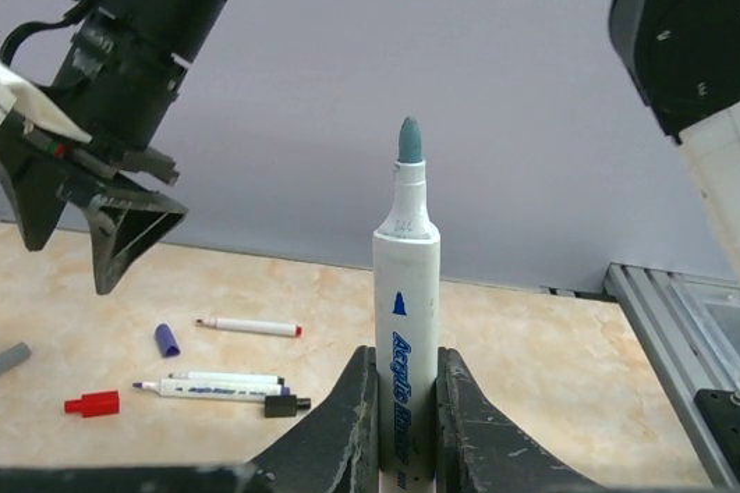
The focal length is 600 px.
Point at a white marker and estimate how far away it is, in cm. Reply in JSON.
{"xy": [406, 244], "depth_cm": 10.9}
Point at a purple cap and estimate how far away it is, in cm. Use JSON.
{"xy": [163, 336], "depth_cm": 48.1}
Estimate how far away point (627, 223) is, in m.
0.695
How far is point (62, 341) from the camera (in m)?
0.466
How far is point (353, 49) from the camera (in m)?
0.581
